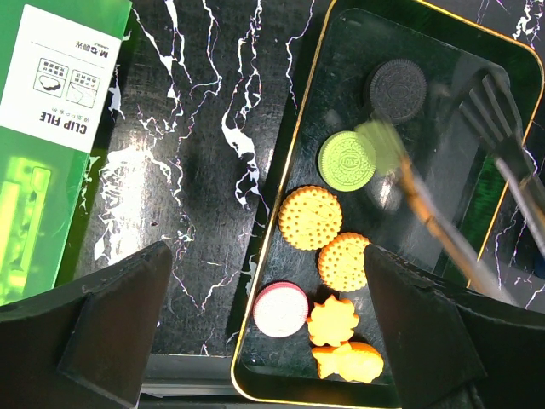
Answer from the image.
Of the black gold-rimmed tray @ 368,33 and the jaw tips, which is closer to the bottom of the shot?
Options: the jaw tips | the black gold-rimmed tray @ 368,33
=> the jaw tips
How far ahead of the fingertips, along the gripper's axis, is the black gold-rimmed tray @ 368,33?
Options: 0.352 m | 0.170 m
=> 0.170 m
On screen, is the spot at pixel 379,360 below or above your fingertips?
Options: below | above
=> below
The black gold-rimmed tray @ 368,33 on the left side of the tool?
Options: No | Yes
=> No
